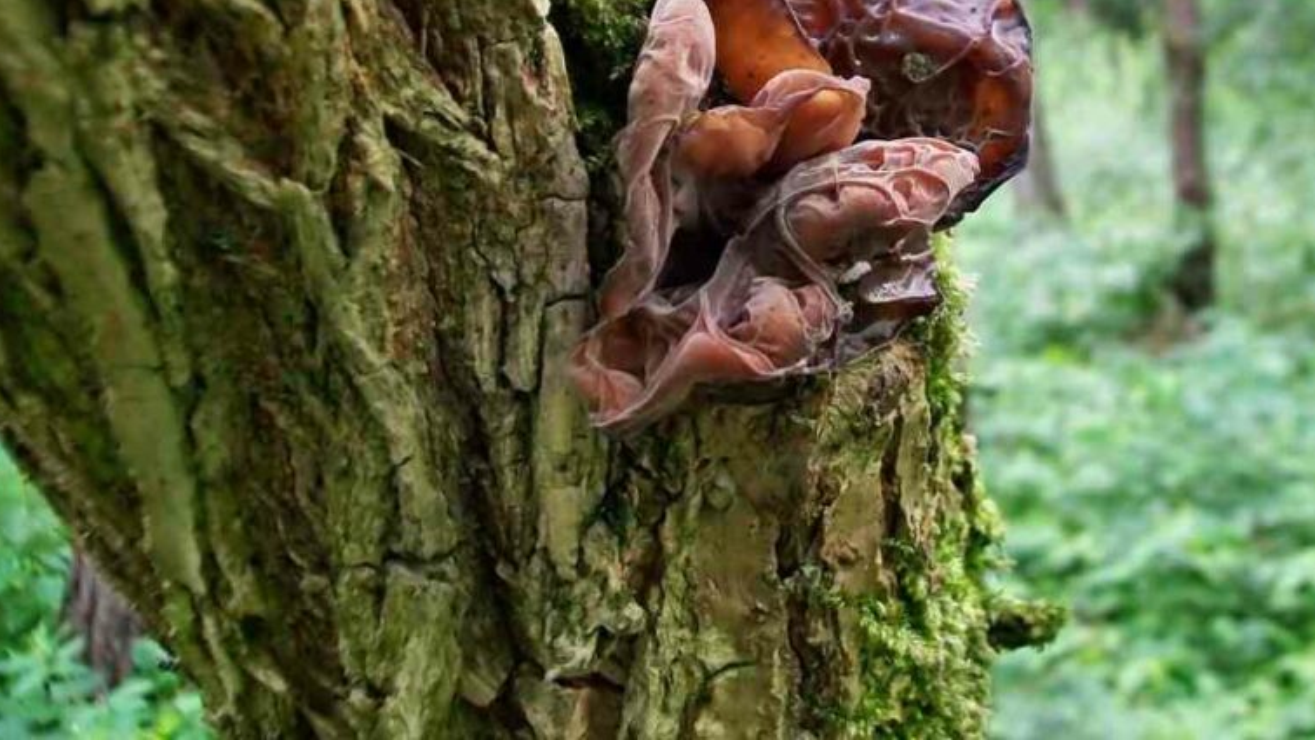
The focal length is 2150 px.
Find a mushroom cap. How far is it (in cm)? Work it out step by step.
Pixel: (782, 284)
Endpoints: (591, 406), (976, 159)
Apparent size = √((976 − 591)² + (406 − 159)²) = 457 px
Actual size ≈ 6.5 cm
Distance = focal length × actual size ÷ apparent size = 2150 × 6.5 ÷ 457 = 30.6 cm
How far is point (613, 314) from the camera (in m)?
0.307
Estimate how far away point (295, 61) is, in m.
0.277
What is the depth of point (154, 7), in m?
0.267
